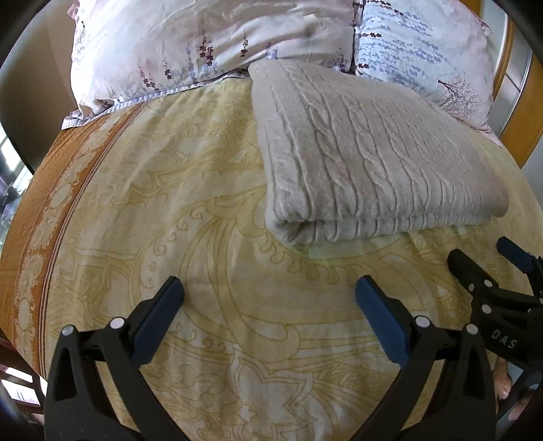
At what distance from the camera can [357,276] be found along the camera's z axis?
11.3 cm

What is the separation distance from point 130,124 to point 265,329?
30.0 centimetres

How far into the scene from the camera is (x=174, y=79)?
0.240 m

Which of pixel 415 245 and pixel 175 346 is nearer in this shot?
pixel 175 346

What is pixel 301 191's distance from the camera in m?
0.095

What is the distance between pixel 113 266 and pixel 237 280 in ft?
0.301

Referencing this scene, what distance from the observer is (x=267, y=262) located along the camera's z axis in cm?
11.6

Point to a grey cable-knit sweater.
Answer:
(367,152)

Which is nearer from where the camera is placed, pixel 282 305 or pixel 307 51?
pixel 282 305

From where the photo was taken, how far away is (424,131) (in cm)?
12.7

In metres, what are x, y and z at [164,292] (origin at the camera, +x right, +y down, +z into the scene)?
(-0.052, 0.035, 0.089)

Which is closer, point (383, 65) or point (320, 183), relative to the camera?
point (320, 183)

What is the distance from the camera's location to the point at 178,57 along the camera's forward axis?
205 millimetres

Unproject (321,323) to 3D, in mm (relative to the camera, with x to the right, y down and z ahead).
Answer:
(27, 54, 98)

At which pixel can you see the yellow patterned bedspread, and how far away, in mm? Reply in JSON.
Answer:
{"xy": [190, 189], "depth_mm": 145}

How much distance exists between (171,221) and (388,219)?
13.9 centimetres

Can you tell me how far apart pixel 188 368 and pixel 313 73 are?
0.228 metres

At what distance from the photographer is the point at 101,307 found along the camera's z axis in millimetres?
98

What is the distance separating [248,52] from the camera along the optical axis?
226 millimetres
